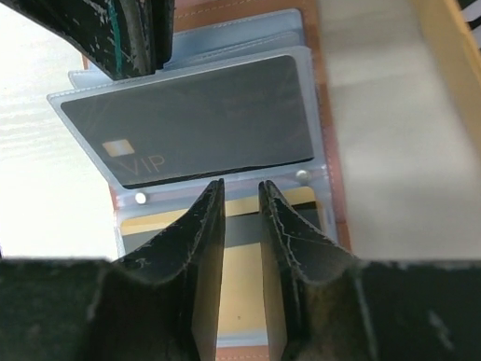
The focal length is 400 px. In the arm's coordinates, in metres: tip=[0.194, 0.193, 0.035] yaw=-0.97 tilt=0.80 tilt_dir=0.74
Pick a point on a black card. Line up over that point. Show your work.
Black card: at (213, 122)
Spot straight below the gripper: (247, 178)
Error right in the picture ≈ -0.010 m
Error up in the picture ≈ 0.024 m
Picture right, in the arm's axes = (cos(yaw), sin(yaw)) = (cos(-0.97), sin(-0.97)) = (0.565, -0.825)
Picture up, in the arm's axes = (-sin(yaw), cos(yaw)) = (0.825, 0.565)
Move = error right * picture right + error up * picture up = -0.010 * (0.565, -0.825) + 0.024 * (0.825, 0.565) = (0.014, 0.022) m
New position = tip + move = (0.194, 0.193) + (0.014, 0.022) = (0.208, 0.215) m
Length of the move = sqrt(0.014^2 + 0.022^2) = 0.026 m
Already lined up (within 0.02 m)? 0.026 >= 0.02, so no
